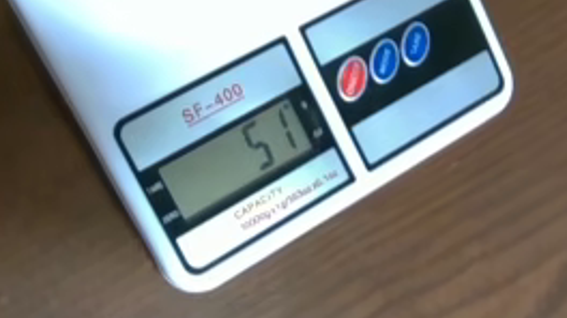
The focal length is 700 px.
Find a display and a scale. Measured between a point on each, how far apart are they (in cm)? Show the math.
Display: pixel (265, 140), depth ≈ 23.1 cm
Scale: pixel (269, 80), depth ≈ 23.2 cm
Offset across the image ≈ 2.0 cm
Depth offset = 23.2 - 23.1 = 0.1 cm
Total distance = √(offset across the image² + depth offset²) = √(2.0² + 0.1²) = 2.0 cm
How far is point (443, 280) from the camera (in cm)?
26.1
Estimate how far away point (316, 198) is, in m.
0.24
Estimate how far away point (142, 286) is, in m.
0.23
